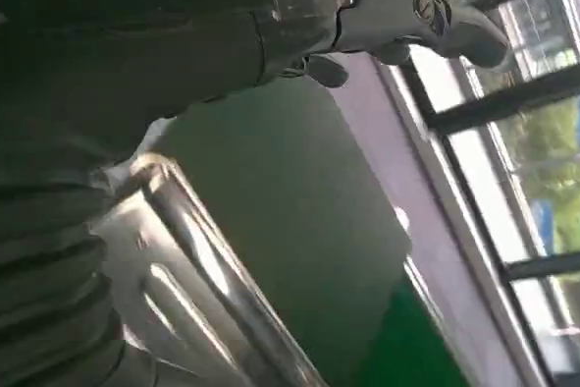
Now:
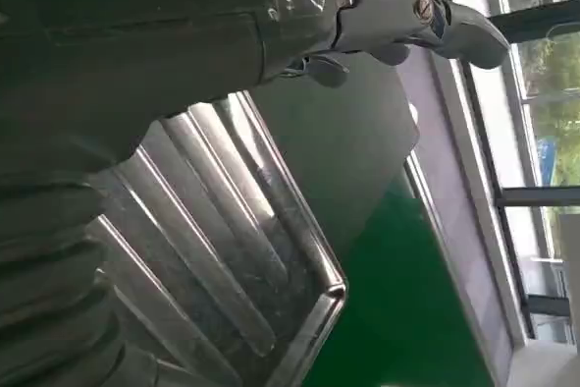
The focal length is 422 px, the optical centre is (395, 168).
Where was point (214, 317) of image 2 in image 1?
out of view
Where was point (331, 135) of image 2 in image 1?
[321, 263]
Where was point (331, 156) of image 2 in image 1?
[323, 286]
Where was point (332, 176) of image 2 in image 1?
[326, 306]
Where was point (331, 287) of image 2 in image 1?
out of view
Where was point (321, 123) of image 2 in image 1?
[309, 254]
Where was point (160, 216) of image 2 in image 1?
out of view
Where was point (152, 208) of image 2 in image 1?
out of view
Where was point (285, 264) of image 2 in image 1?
out of view
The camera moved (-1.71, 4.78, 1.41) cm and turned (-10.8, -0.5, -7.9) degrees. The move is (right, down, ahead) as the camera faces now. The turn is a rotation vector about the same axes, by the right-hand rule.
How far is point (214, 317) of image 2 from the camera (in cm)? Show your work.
Same point in image 1: out of view, so can't triangulate
Depth ≈ 30.4 cm
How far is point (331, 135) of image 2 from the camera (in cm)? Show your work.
Same point in image 1: (321, 263)
Lens distortion: small
Without the rotation = (321, 263) rotated by (10.8, 0.5, 7.9) degrees = (320, 172)
Parallax in y = 172 − 135 = 37 px
Pixels from centre = 172 − 168 = 4 px
Depth = (focal length × move down − pixels from centre × move ahead) ÷ parallax = (422 × 4.78 − 4 × 1.41) ÷ 37 = (2017.16 − 5.64) ÷ 37 = 2011.52 ÷ 37 = 54.4 cm
